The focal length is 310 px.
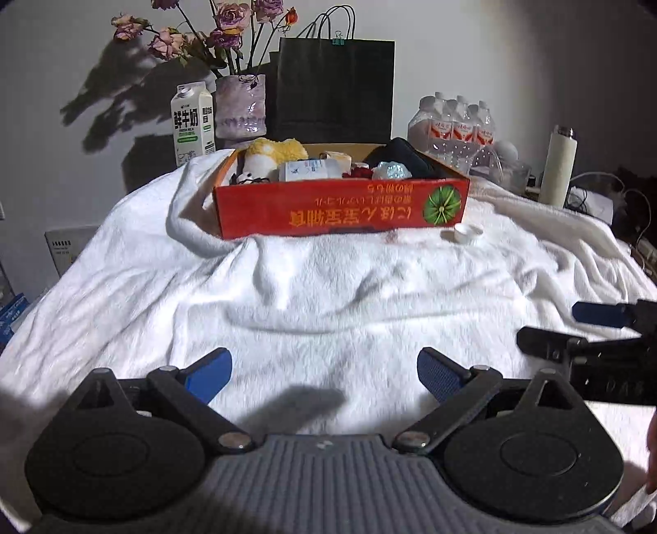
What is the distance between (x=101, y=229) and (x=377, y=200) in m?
0.361

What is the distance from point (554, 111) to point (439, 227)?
0.703 meters

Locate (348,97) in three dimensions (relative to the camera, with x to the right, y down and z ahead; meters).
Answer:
(0.048, -0.369, 0.562)

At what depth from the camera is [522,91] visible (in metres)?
0.599

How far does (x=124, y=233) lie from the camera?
32.8 cm

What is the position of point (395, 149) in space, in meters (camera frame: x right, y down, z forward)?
(0.118, -0.213, 0.480)

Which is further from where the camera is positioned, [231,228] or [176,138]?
[176,138]

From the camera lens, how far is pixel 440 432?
6.1cm

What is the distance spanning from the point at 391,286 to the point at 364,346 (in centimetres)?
7.3

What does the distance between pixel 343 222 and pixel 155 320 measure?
0.236m

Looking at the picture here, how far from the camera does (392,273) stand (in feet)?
0.956

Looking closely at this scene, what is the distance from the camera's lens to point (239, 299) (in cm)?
26.0

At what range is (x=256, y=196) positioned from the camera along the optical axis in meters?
0.326

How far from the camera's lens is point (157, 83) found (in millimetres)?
606

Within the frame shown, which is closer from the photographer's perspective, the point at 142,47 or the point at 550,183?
the point at 550,183

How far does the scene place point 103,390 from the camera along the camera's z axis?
0.072 metres

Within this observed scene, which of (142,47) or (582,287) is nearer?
(582,287)

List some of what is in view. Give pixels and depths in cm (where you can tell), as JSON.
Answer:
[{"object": "white packet", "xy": [310, 171], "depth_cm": 38.2}, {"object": "white bottle cap", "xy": [466, 233], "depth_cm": 35.8}, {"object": "dark pouch", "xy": [405, 160]}, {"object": "black paper bag", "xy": [334, 88], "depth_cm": 55.5}, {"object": "yellow plush toy", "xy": [273, 153], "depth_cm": 44.4}, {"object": "white blanket", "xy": [329, 295], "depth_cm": 27.6}]
